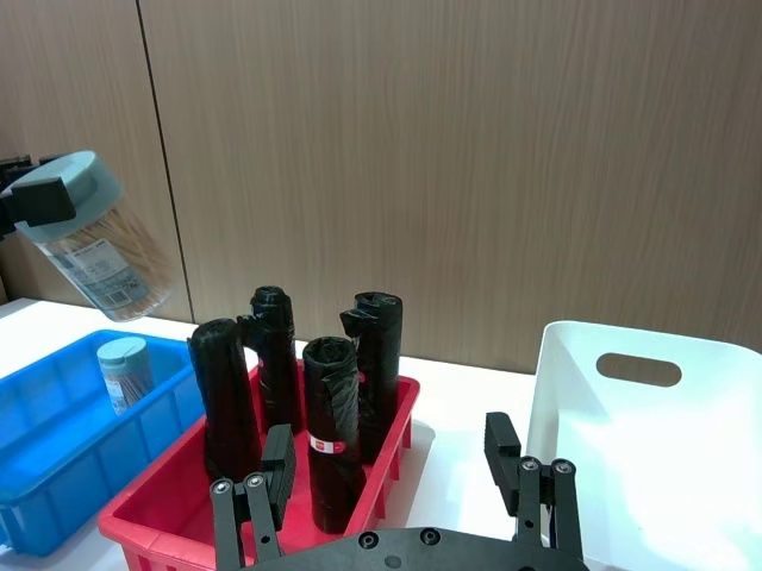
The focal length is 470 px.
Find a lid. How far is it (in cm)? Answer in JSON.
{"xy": [123, 351], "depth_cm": 50.7}
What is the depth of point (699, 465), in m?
0.451
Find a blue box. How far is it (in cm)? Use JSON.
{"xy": [60, 401], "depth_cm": 53.2}
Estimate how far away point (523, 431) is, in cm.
51.2
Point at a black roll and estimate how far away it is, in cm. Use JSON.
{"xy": [337, 476], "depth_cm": 36.0}
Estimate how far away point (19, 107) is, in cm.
71.4
